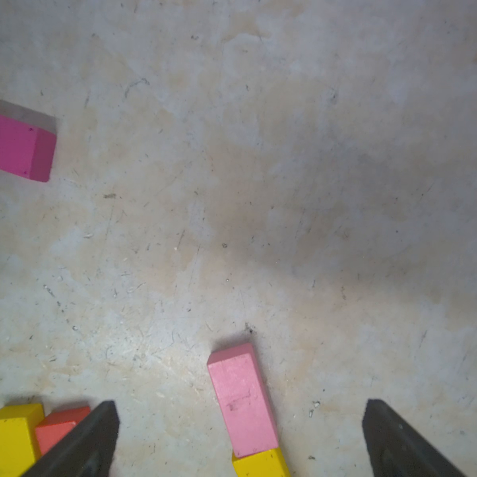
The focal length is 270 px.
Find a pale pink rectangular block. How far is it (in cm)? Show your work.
Pixel: (243, 384)
Edge pixels: (220, 407), (266, 393)
Span in the image = sqrt((266 - 220)**2 + (407 - 393)**2) = 48 px
True span ~ 2.9 cm
Depth = focal length * true span / span in the image = 270 * 2.9 / 48 = 16.3 cm
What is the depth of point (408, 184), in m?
0.156
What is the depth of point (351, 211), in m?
0.160
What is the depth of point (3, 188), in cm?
16.8
